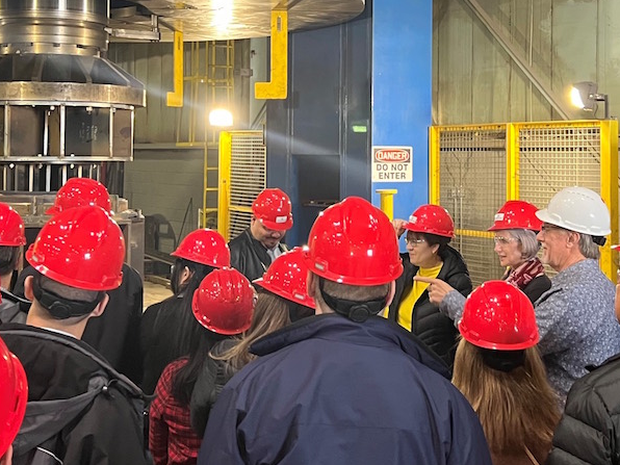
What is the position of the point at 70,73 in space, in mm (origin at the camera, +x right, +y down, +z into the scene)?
(-1519, -1008, 5576)

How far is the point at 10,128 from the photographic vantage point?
18.2 feet

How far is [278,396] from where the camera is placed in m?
2.01

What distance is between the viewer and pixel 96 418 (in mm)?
2129

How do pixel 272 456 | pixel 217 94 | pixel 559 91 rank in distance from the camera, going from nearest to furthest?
pixel 272 456, pixel 559 91, pixel 217 94

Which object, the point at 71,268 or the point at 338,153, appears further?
the point at 338,153

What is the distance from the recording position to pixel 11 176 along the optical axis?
576 cm

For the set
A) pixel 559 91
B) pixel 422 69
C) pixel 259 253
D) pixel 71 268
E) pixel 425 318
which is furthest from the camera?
pixel 559 91

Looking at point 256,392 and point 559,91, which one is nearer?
point 256,392

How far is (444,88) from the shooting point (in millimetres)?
13769

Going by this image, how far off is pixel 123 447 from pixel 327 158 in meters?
5.62

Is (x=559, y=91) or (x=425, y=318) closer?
(x=425, y=318)

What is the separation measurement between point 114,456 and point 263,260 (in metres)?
3.47

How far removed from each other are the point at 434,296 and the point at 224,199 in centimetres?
825

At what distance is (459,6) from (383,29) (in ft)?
22.0

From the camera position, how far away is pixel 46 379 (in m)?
2.19

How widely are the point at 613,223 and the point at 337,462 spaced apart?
263 inches

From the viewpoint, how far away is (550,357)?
3.72 m

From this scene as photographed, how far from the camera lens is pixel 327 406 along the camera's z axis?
6.51ft

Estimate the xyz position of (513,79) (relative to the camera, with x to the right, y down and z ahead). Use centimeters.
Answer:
(287, -216, 1253)

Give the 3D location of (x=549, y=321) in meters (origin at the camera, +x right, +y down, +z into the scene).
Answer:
(0.97, 0.36, 3.62)

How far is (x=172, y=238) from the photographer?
1544cm

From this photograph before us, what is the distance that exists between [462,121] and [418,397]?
11850 millimetres
